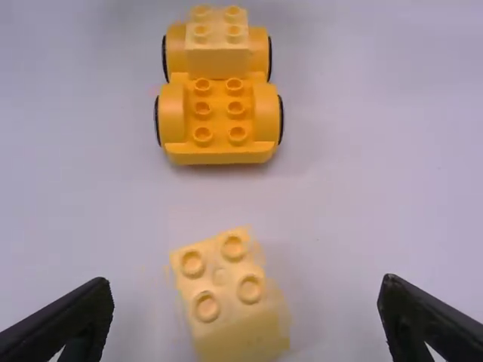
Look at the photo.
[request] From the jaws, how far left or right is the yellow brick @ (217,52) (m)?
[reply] 0.013m left.
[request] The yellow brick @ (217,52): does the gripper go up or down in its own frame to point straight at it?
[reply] Up.
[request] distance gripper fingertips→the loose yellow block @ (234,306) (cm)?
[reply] 0.7cm.
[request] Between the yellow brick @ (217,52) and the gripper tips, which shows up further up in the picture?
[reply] The yellow brick @ (217,52).
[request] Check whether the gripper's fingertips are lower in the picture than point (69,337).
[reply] No.
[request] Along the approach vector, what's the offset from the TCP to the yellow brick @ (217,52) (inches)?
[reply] 3.4in.
